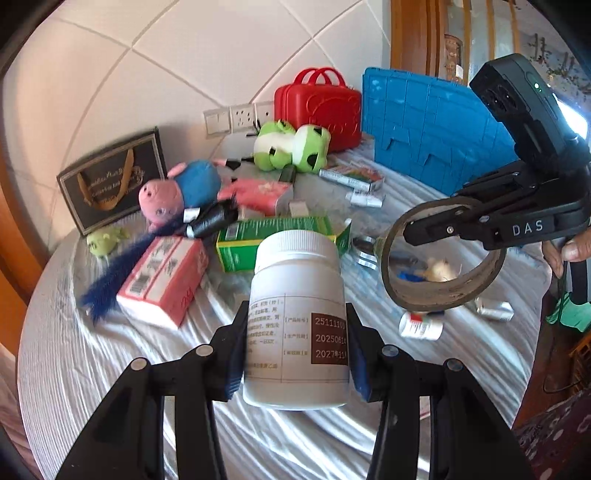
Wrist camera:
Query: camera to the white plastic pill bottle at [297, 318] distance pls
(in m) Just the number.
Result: 0.085
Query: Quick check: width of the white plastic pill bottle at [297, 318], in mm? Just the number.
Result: 43
